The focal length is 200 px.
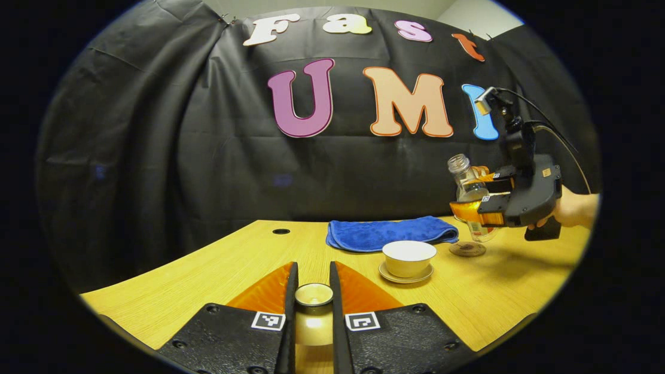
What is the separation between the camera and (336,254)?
375 millimetres

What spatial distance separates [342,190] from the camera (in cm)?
65.4

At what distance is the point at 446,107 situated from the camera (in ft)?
1.976

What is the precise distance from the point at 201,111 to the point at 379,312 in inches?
30.67

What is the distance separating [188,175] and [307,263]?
1.684 ft

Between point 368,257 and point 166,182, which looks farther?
point 166,182

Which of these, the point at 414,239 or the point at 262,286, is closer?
the point at 262,286

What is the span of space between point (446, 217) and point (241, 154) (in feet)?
2.695

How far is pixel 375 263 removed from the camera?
323 mm

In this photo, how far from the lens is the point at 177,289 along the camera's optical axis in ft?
0.515

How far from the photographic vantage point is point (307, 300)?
0.321 ft

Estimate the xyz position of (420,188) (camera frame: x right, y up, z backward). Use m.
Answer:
(0.318, -0.009, -0.637)

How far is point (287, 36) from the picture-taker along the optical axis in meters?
0.600

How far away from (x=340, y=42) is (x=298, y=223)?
34.18 inches

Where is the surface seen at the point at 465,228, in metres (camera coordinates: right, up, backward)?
(0.418, -0.148, -0.479)

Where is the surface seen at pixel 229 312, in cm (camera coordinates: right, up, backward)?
(-4.7, -6.9, -6.3)

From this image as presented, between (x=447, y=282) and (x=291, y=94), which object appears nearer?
(x=447, y=282)

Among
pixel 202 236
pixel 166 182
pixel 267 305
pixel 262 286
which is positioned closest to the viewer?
pixel 267 305

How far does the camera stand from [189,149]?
1.654 ft

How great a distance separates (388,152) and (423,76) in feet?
1.360

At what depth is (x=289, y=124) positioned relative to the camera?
625 millimetres

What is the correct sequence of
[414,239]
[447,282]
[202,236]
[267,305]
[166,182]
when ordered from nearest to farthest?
[267,305]
[447,282]
[414,239]
[166,182]
[202,236]

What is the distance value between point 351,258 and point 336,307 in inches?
11.14
